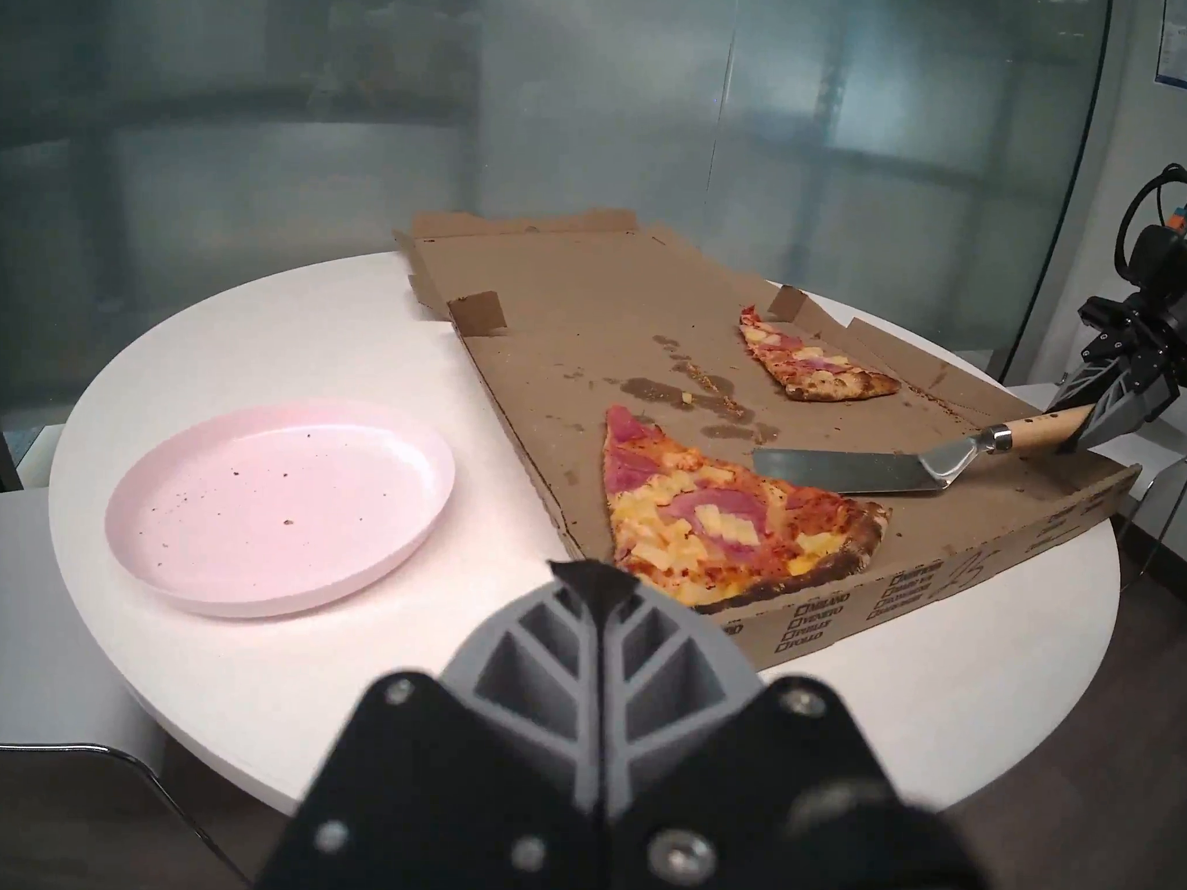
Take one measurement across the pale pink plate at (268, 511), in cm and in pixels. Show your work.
Real span ~ 18.0 cm
Opposite edges: (106, 533), (452, 484)
Span in the image = sqrt((452 - 106)**2 + (533 - 484)**2) = 349 px
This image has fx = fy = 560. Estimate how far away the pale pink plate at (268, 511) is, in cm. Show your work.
Distance = focal length * real span / span in the image = 560 * 18.0 / 349 = 28.9 cm
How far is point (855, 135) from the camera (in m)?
1.131
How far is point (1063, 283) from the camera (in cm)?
154.9
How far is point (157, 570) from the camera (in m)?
0.245
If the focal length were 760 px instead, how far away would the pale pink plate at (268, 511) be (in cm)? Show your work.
Distance = focal length * real span / span in the image = 760 * 18.0 / 349 = 39.2 cm
